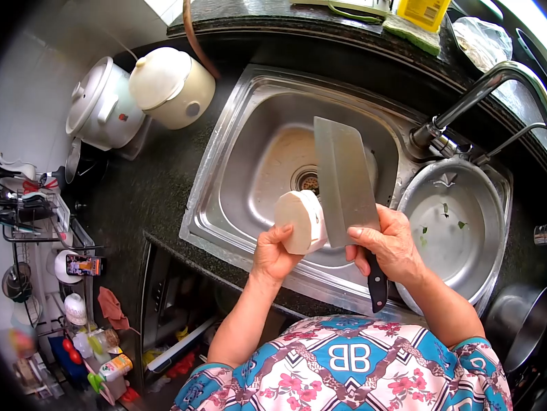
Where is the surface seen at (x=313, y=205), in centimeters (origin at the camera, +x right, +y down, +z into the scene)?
(5.2, 0.0, 26.9)

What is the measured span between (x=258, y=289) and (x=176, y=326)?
35.34 inches

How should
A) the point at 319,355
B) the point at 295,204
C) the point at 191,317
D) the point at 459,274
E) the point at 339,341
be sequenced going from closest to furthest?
the point at 319,355, the point at 339,341, the point at 295,204, the point at 459,274, the point at 191,317

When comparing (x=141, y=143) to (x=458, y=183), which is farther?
(x=141, y=143)

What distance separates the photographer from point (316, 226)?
0.860ft

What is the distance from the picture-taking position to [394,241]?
0.199 metres

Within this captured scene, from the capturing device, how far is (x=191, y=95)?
39.5 cm

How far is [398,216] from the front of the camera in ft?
0.689

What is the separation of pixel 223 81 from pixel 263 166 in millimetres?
267

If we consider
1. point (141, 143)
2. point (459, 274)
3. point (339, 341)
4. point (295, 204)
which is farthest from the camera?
point (141, 143)

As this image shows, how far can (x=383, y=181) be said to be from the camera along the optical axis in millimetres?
504

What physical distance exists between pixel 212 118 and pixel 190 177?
5.81 inches

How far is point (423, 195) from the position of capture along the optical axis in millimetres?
386

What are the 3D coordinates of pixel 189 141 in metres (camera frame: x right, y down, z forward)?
(-0.204, -0.153, 0.460)

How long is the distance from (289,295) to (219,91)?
493 mm

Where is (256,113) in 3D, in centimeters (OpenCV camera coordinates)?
(-4.1, -21.6, 45.9)

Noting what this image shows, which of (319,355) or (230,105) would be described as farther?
(230,105)

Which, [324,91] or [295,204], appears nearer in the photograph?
[295,204]

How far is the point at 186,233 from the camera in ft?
1.473

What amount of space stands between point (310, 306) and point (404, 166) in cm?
34.5

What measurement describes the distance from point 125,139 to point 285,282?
0.615 m

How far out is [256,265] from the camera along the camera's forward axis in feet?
1.044

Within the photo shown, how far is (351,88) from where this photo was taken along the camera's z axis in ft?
1.282
